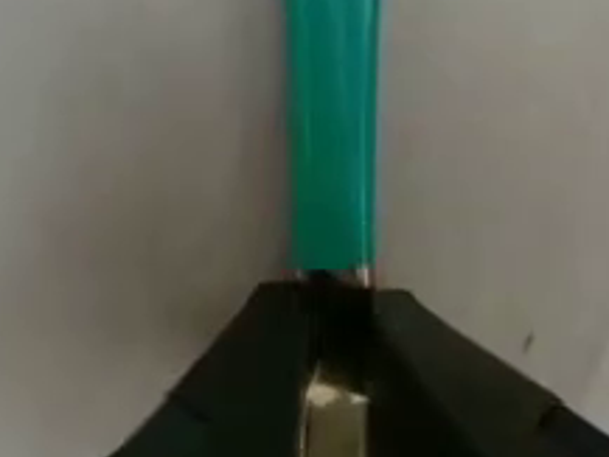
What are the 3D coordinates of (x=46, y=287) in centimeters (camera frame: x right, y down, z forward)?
(-2.5, 0.6, 8.5)

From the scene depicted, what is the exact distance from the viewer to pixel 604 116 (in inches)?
3.64

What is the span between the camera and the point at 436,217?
0.092 m

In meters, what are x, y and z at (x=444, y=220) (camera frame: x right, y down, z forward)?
(0.014, -0.001, 0.092)

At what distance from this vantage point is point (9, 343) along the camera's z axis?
0.086 meters

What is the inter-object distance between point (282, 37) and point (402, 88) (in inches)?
0.51

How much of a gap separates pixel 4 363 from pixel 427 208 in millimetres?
44

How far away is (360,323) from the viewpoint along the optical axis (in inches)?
3.66

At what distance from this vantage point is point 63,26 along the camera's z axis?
0.081m

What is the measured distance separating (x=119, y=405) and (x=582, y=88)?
0.055m

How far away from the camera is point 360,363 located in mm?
93

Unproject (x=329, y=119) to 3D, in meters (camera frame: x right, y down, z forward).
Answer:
(0.002, -0.011, 0.087)

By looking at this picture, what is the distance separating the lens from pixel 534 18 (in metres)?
0.089

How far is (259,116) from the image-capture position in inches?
3.42

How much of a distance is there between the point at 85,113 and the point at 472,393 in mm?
42

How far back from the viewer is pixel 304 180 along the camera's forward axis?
8.9cm
